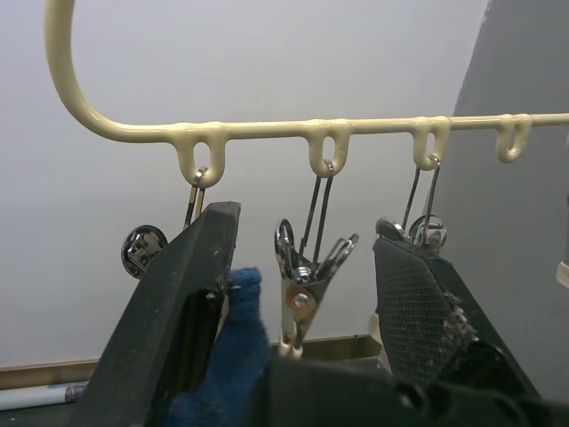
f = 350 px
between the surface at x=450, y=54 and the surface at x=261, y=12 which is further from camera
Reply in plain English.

Farther: the surface at x=450, y=54

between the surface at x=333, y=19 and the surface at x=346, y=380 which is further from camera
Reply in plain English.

Farther: the surface at x=333, y=19

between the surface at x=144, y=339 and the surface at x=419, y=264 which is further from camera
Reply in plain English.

Farther: the surface at x=419, y=264

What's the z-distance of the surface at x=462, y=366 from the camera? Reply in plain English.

The surface at x=462, y=366 sits about 6.4 centimetres away.

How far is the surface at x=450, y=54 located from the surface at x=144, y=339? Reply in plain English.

I'd say 91.1 centimetres.

